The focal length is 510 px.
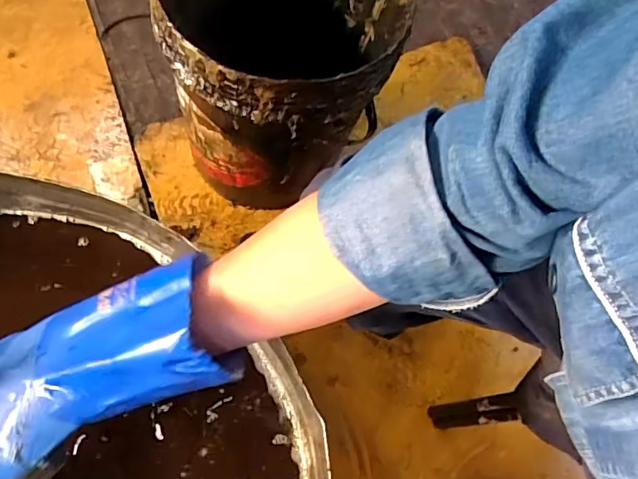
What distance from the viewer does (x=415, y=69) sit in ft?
3.00

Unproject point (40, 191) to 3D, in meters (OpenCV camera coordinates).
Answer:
(-0.239, -0.039, 0.430)

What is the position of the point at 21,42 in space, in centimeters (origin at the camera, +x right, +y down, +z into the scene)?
(-50.2, -32.6, 85.9)

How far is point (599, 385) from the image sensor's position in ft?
0.83

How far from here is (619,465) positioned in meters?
0.28

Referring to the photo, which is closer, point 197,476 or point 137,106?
point 197,476

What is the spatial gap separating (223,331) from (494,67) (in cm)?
21.3

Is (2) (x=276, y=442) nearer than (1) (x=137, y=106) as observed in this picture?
Yes

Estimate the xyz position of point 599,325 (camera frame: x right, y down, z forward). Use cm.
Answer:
(13.3, 4.2, 24.8)

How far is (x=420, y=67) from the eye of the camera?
0.92 metres

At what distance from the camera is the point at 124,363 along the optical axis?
0.29 m

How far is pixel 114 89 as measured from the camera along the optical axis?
0.84 m

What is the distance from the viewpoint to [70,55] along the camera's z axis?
0.85 meters

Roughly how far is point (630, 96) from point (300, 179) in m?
0.55

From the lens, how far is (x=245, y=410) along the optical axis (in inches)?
17.42

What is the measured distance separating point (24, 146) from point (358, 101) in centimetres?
56.2

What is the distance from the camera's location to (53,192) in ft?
1.40

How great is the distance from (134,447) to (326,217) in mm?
271

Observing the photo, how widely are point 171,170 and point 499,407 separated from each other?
58.8cm

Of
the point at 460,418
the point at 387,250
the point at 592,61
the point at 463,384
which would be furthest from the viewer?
the point at 463,384

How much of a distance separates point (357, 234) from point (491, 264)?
0.265ft

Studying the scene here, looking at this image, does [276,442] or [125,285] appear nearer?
[125,285]

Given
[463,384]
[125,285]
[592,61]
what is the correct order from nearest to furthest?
[592,61] < [125,285] < [463,384]
